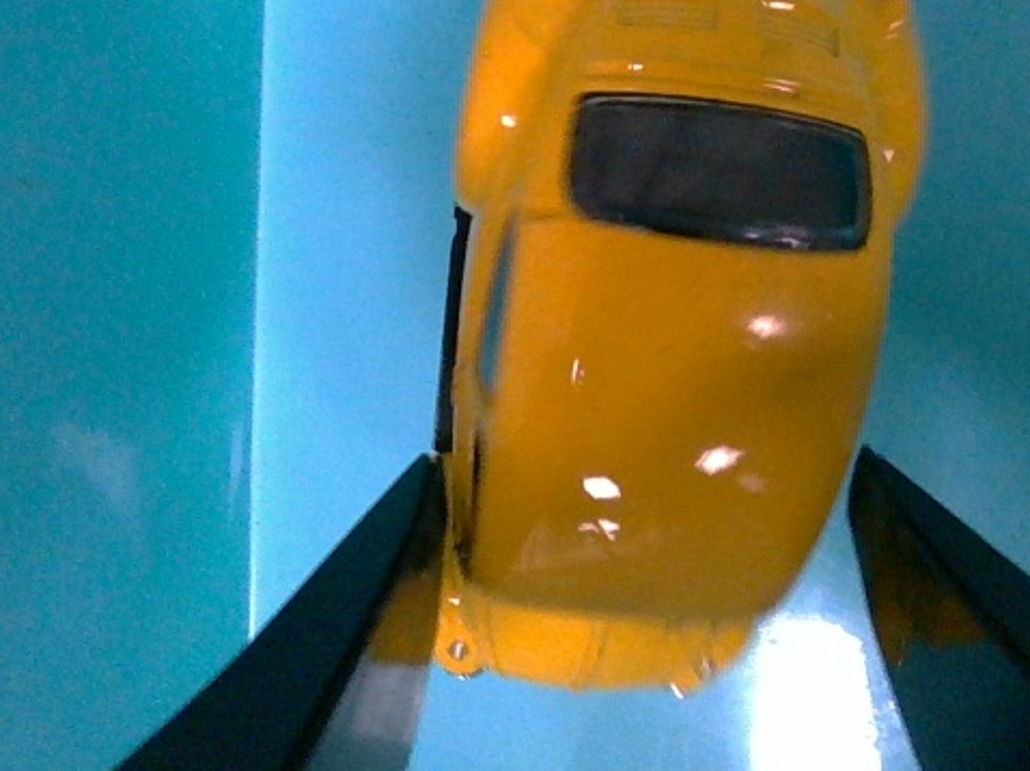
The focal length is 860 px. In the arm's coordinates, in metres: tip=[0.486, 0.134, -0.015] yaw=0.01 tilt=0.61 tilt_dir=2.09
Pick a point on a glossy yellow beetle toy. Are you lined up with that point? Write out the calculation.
Glossy yellow beetle toy: pixel (675, 291)
Where the gripper would land if lowered vertically: (630, 460)
Gap right in the image ≈ 0.009 m
Gap up in the image ≈ 0.020 m
Image right, in the arm's axes = (cos(yaw), sin(yaw)) = (cos(0.01), sin(0.01)) = (1.000, 0.010)
Image up, in the arm's axes = (-sin(yaw), cos(yaw)) = (-0.010, 1.000)
Move = gap right × image right + gap up × image up = 0.009 × (1.000, 0.010) + 0.020 × (-0.010, 1.000) = (0.009, 0.020) m
Target = tip + move = (0.486, 0.134) + (0.009, 0.020) = (0.495, 0.154) m
Length of the move = √(0.009² + 0.020²) = 0.022 m
Lined up (within 0.02 m)? 0.022 ≥ 0.02, so no
